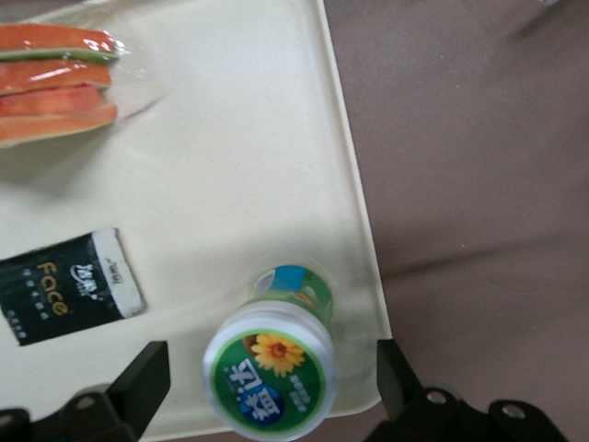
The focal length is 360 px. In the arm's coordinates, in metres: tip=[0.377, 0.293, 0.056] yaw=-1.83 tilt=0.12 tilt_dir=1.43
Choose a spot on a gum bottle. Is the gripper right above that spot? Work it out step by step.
Gum bottle: pixel (271, 374)
Where the gripper would land: (276, 343)
Gap right in the image ≈ 0.001 m
Gap up in the image ≈ -0.004 m
Image right, in the arm's axes = (cos(yaw), sin(yaw)) = (cos(-1.83), sin(-1.83)) = (-0.256, -0.967)
Image up, in the arm's axes = (-sin(yaw), cos(yaw)) = (0.967, -0.256)
Move = gap right × image right + gap up × image up = 0.001 × (-0.256, -0.967) + (-0.004) × (0.967, -0.256) = (-0.004, 0.000) m
Goal = tip + move = (0.377, 0.293) + (-0.004, 0.000) = (0.373, 0.293) m
Length of the move = √((-0.004)² + 0.000²) = 0.004 m
Lined up (within 0.02 m)? 0.004 < 0.02, so yes
